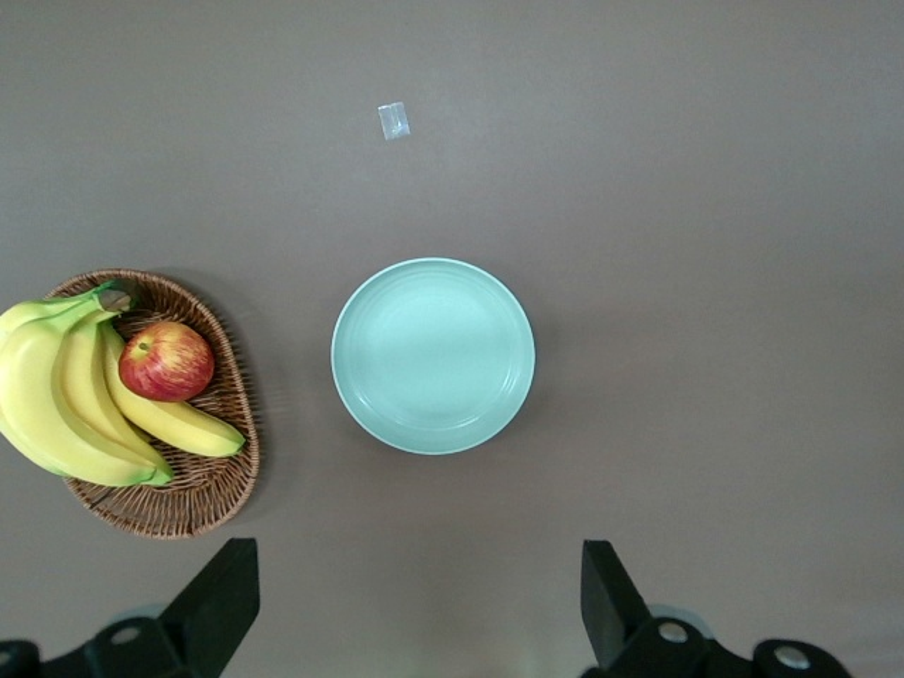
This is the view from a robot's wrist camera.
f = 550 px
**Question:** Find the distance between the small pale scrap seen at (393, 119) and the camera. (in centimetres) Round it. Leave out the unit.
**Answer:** 51

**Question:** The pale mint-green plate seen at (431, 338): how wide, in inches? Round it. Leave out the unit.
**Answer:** 8

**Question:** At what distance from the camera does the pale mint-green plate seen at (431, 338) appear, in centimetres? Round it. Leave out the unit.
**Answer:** 55

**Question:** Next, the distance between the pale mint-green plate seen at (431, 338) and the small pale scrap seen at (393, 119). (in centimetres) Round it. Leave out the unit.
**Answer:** 21

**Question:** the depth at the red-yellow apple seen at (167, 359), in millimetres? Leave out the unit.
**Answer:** 482

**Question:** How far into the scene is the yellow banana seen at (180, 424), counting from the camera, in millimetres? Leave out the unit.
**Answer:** 518

